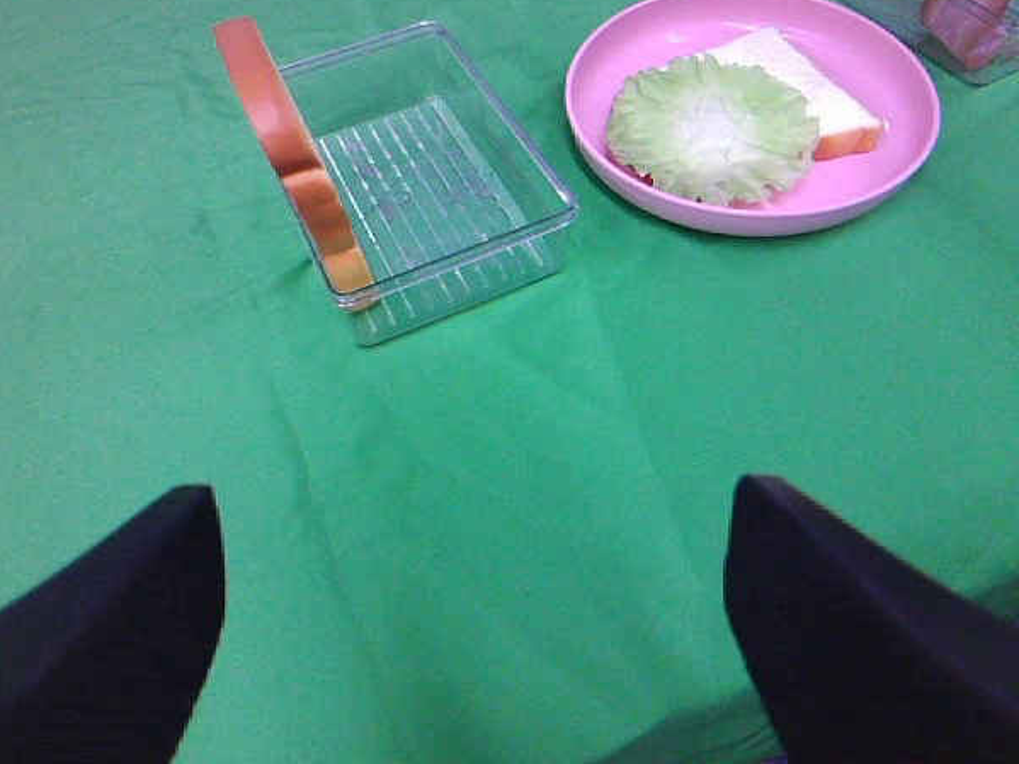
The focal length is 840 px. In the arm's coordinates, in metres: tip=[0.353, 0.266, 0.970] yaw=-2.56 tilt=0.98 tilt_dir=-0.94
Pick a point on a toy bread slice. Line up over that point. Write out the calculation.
Toy bread slice: pixel (851, 130)
Spot straight below the gripper: below the picture
Offset right in the picture ≈ 0.205 m
Offset up in the picture ≈ 0.322 m
Picture right, in the arm's axes = (cos(yaw), sin(yaw)) = (cos(-2.56), sin(-2.56)) = (-0.836, -0.549)
Picture up, in the arm's axes = (-sin(yaw), cos(yaw)) = (0.549, -0.836)
Move = offset right * picture right + offset up * picture up = 0.205 * (-0.836, -0.549) + 0.322 * (0.549, -0.836) = (0.005, -0.382) m
New position = tip + move = (0.353, 0.266) + (0.005, -0.382) = (0.358, -0.116) m
Distance to move = sqrt(0.005^2 + (-0.382)^2) = 0.382 m
Lined up before the move (within 0.02 m)? 0.382 >= 0.02, so no
